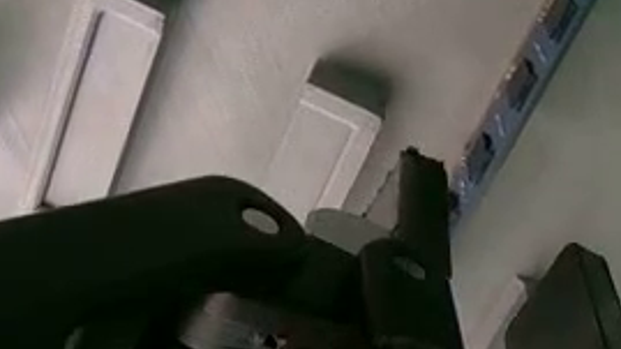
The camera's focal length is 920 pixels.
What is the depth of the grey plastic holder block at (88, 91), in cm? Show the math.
True size: about 1.7 cm
Edge pixels: (53, 80), (138, 108)
Size in the image = sqrt((138 - 53)^2 + (108 - 80)^2) = 89 px
Distance = focal length * true size / size in the image = 920 * 1.7 / 89 = 17.6 cm
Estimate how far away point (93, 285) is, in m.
0.089
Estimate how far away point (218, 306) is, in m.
0.104
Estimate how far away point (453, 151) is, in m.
0.205
